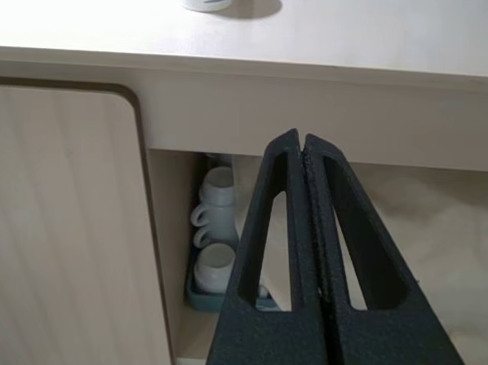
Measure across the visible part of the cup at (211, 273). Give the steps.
True size ≈ 7.6 cm
Endpoints: (207, 292), (219, 243)
Size in the image = √((219 − 207)² + (292 − 243)²) = 50 px
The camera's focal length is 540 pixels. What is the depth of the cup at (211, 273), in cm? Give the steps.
Depth = focal length × true size ÷ size in the image = 540 × 7.6 ÷ 50 = 82.1 cm
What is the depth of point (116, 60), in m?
0.441
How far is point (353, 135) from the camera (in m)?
0.482
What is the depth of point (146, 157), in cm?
52.2
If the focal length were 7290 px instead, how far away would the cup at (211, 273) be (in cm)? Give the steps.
Depth = focal length × true size ÷ size in the image = 7290 × 7.6 ÷ 50 = 1108.1 cm
